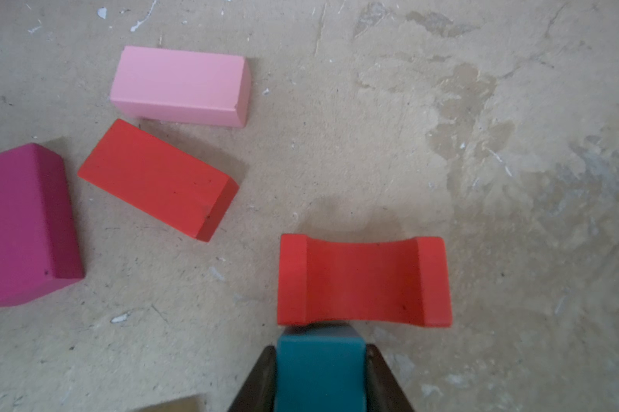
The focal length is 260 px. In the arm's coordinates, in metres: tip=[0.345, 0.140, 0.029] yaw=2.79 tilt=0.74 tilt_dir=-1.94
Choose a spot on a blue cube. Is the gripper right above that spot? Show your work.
Blue cube: pixel (320, 389)
Where the gripper would land: (314, 362)
Error right in the image ≈ 0.002 m
Error up in the image ≈ -0.005 m
Image right, in the arm's axes = (cos(yaw), sin(yaw)) = (cos(2.79), sin(2.79)) = (-0.939, 0.344)
Image up, in the arm's axes = (-sin(yaw), cos(yaw)) = (-0.344, -0.939)
Move = error right × image right + error up × image up = 0.002 × (-0.939, 0.344) + (-0.005) × (-0.344, -0.939) = (0.000, 0.005) m
New position = tip + move = (0.345, 0.140) + (0.000, 0.005) = (0.345, 0.145) m
Distance to move = √(0.000² + 0.005²) = 0.005 m
Lined up (within 0.02 m)? 0.005 < 0.02, so yes
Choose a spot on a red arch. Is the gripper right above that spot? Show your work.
Red arch: pixel (362, 279)
Where the gripper would land: (314, 362)
Error right in the image ≈ 0.019 m
Error up in the image ≈ 0.027 m
Image right, in the arm's axes = (cos(yaw), sin(yaw)) = (cos(2.79), sin(2.79)) = (-0.939, 0.344)
Image up, in the arm's axes = (-sin(yaw), cos(yaw)) = (-0.344, -0.939)
Move = error right × image right + error up × image up = 0.019 × (-0.939, 0.344) + 0.027 × (-0.344, -0.939) = (-0.027, -0.019) m
New position = tip + move = (0.345, 0.140) + (-0.027, -0.019) = (0.318, 0.121) m
Distance to move = √((-0.027)² + (-0.019)²) = 0.033 m
Lined up (within 0.02 m)? 0.033 ≥ 0.02, so no
